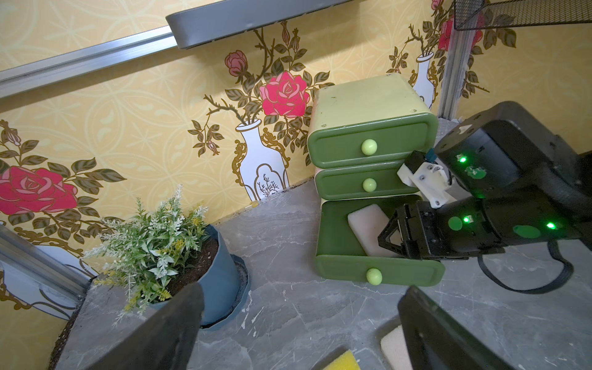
- axial distance tip to the green drawer located at 338,182 (millimetres): 235
- fingers to the potted plant located at 167,251 forward along the approach axis (millimetres): 147
- vertical aim offset for the round light green knob located at 368,145, gripper frame (millimetres): 2 up
- hand lateral shift for the round light green knob located at 368,145 (millimetres): 93 right
- lateral move to align with the green drawer located at 338,182 (millimetres): 65 right
